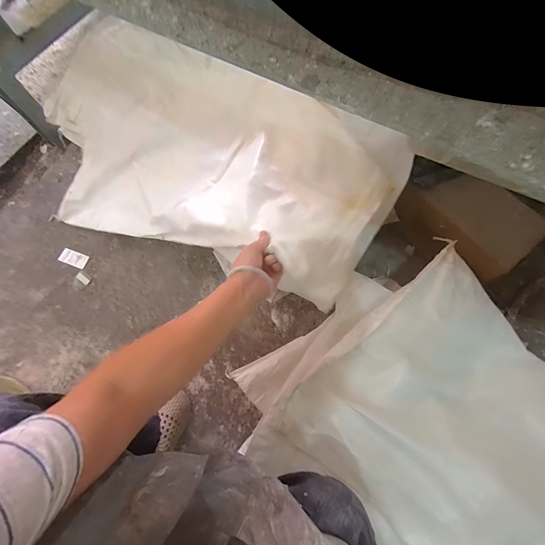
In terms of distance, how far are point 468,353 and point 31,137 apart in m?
1.495

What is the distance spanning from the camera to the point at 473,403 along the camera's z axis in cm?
49.0

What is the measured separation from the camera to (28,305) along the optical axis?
0.731 meters

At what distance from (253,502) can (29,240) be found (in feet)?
2.946

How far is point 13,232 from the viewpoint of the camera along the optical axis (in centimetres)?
82.5

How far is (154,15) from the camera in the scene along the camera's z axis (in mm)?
260

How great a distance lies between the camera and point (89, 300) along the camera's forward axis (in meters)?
0.729

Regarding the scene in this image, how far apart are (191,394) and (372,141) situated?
0.639 metres

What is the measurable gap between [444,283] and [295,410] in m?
0.341

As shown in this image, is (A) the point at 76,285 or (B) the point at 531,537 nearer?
(B) the point at 531,537

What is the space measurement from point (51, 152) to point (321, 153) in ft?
3.407

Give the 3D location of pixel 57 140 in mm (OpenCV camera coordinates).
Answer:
(-736, -450, 998)

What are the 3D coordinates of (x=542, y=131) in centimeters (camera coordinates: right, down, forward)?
(15.8, -8.2, 17.9)

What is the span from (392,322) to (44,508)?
47.9 centimetres

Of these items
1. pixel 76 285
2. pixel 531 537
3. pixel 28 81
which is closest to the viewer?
pixel 531 537

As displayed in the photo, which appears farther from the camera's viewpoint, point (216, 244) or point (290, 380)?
point (216, 244)

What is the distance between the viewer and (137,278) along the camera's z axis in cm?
74.3

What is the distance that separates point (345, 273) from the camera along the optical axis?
0.486 m

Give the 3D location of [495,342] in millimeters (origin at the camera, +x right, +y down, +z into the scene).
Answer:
(388, 124, 519)

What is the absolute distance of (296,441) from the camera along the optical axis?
0.502 m

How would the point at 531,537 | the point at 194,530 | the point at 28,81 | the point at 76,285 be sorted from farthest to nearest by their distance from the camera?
the point at 28,81 → the point at 76,285 → the point at 531,537 → the point at 194,530

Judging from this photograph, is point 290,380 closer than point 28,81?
Yes

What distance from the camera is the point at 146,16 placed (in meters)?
0.262
